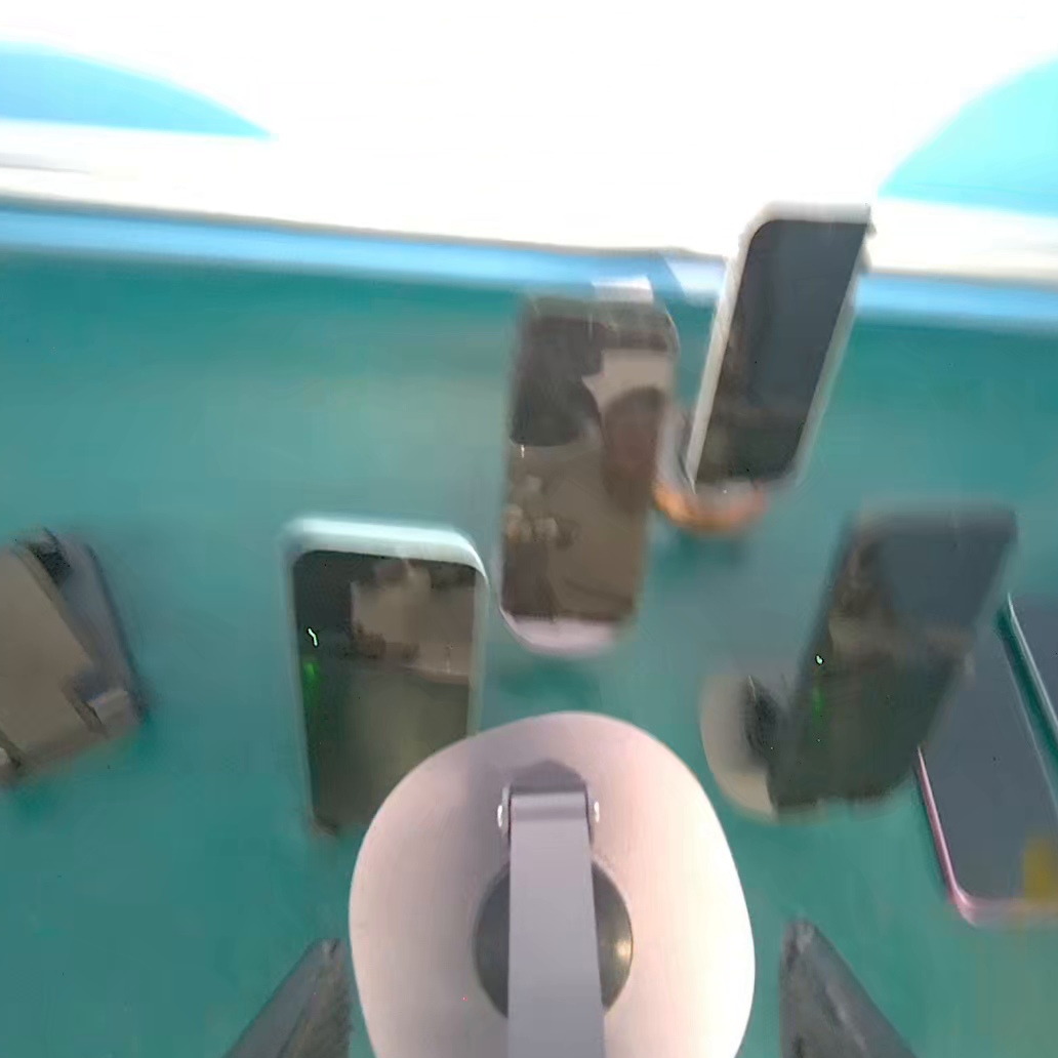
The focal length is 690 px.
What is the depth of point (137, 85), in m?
0.42
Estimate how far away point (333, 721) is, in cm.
27.8
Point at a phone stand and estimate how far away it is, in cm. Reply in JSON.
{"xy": [552, 910], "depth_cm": 11.6}
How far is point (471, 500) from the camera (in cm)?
43.7
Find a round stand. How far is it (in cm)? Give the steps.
Pixel: (434, 900)
Opposite edges: (349, 914), (748, 914)
Span in pixels = 748 - 349 = 399 px
Physical span: about 8.0 cm
Distance from the camera = focal length * physical span / span in pixels = 690 * 8.0 / 399 = 13.8 cm
